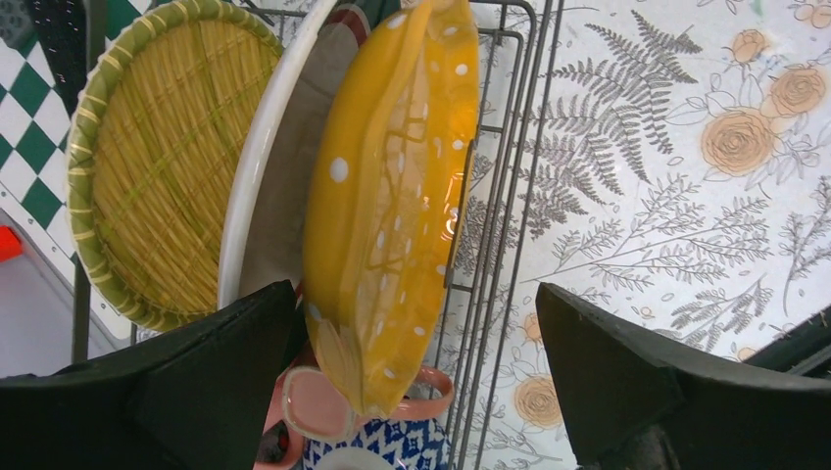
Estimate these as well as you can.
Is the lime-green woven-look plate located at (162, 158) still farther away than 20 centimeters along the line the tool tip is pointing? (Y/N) N
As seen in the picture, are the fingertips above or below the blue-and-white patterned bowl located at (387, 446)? Above
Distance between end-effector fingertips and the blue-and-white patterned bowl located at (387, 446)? Roughly 0.17 meters
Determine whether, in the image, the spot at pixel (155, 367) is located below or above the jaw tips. Below
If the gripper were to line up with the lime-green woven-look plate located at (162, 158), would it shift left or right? Left
